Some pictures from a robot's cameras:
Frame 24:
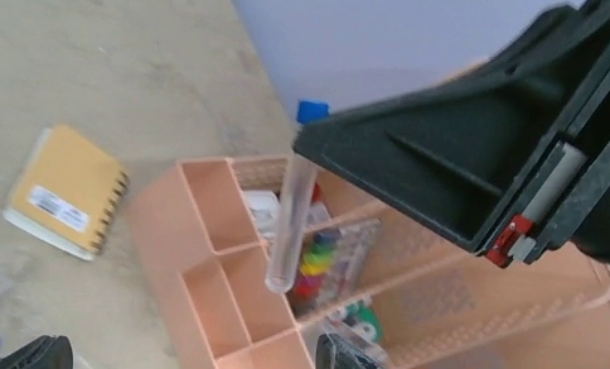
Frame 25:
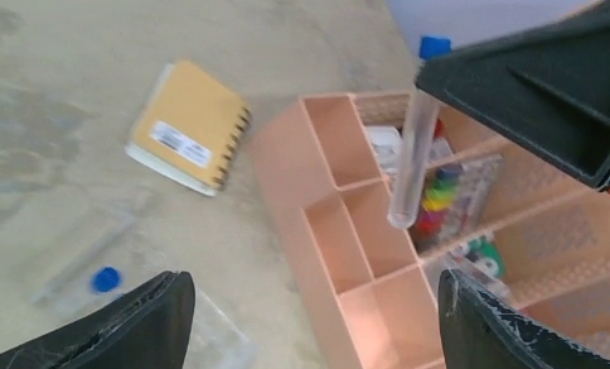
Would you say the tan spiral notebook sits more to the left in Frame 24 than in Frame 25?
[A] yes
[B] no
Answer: A
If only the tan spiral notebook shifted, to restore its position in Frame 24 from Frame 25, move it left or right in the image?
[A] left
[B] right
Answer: A
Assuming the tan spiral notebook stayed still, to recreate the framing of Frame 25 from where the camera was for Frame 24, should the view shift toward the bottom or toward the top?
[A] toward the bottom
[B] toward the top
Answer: A
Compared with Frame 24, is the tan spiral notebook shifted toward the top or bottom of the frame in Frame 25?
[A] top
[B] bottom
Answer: A
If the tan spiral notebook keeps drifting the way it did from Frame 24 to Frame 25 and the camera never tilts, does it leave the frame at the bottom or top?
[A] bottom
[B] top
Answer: B
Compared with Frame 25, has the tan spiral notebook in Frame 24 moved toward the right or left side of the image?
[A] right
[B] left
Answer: B
